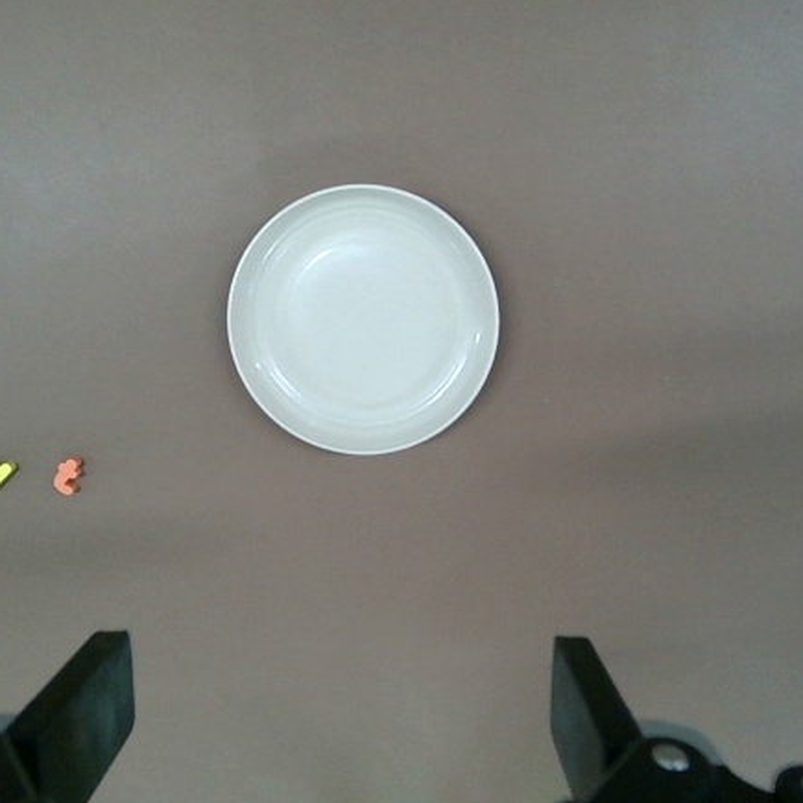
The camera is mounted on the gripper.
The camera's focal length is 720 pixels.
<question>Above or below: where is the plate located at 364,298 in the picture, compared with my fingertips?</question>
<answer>Above.</answer>
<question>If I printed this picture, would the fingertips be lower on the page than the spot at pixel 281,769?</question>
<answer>No.</answer>
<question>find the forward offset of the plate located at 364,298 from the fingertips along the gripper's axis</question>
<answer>38.5 cm.</answer>
